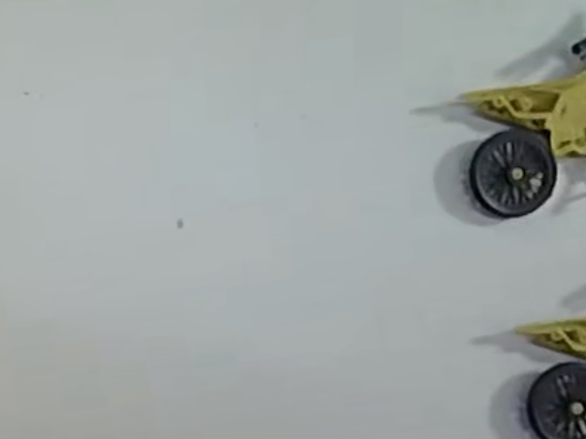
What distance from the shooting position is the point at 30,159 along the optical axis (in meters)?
0.386

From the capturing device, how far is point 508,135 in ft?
1.316

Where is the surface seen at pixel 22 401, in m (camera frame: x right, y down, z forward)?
(-0.129, 0.087, 0.383)

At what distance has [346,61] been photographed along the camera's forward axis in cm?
39.3

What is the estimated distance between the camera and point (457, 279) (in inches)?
15.48

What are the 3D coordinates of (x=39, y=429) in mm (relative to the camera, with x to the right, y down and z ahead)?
(-121, 99, 382)

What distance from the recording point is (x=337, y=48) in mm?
391

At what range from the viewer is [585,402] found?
397 millimetres

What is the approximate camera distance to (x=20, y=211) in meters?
0.386

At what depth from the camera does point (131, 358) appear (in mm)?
388

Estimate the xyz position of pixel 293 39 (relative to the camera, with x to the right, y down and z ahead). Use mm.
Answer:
(-3, -82, 387)

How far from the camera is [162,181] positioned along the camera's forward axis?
0.386 meters
